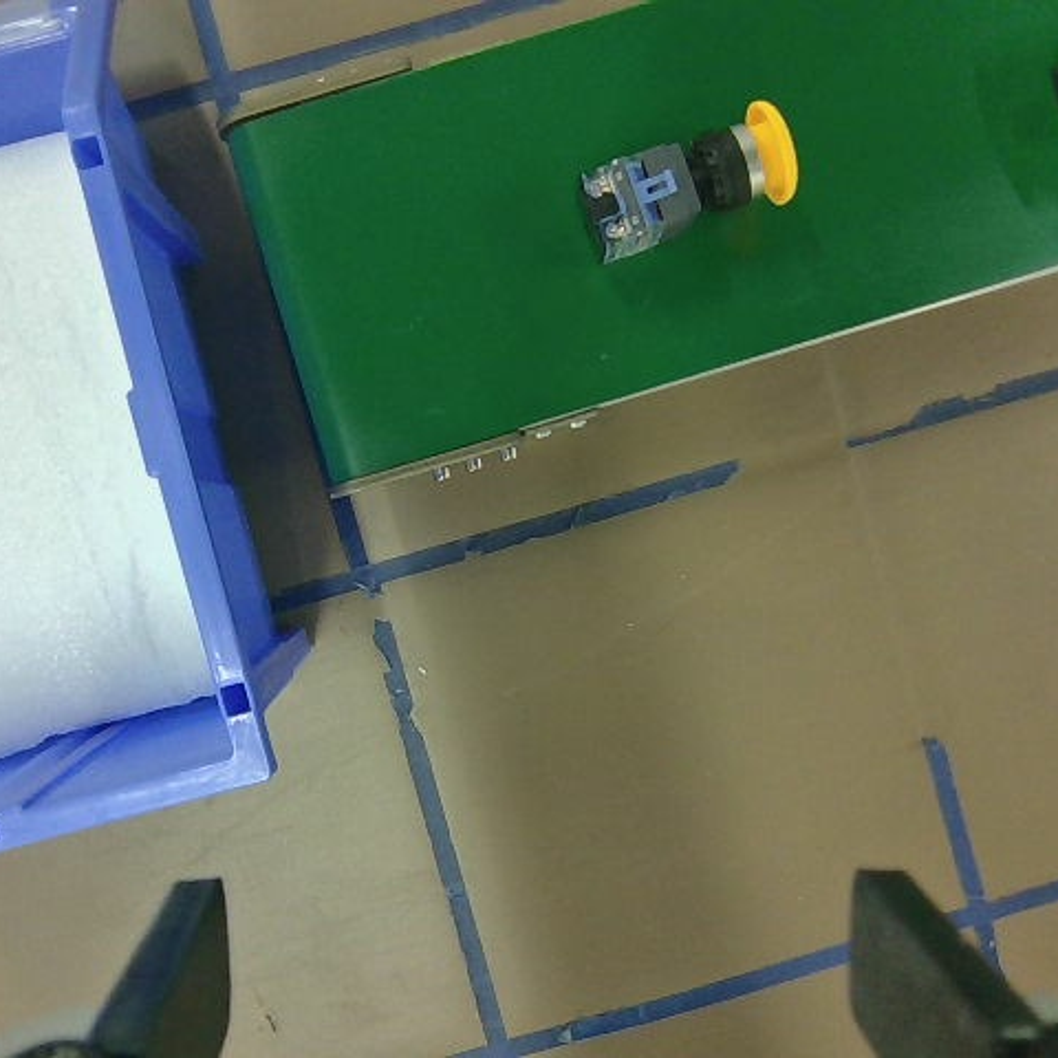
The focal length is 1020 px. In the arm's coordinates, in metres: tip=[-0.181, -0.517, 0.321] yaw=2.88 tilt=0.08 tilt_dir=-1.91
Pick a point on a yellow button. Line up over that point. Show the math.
Yellow button: at (693, 177)
Spot straight below the gripper: (474, 633)
Error right in the picture ≈ 0.087 m
Error up in the picture ≈ 0.192 m
Picture right, in the arm's axes = (cos(yaw), sin(yaw)) = (cos(2.88), sin(2.88)) = (-0.966, 0.259)
Picture up, in the arm's axes = (-sin(yaw), cos(yaw)) = (-0.259, -0.966)
Move = error right × picture right + error up × picture up = 0.087 × (-0.966, 0.259) + 0.192 × (-0.259, -0.966) = (-0.134, -0.163) m
Target = tip + move = (-0.181, -0.517) + (-0.134, -0.163) = (-0.315, -0.680) m
Length of the move = √((-0.134)² + (-0.163)²) = 0.211 m
Lined up to begin with (within 0.02 m)? 0.211 ≥ 0.02, so no
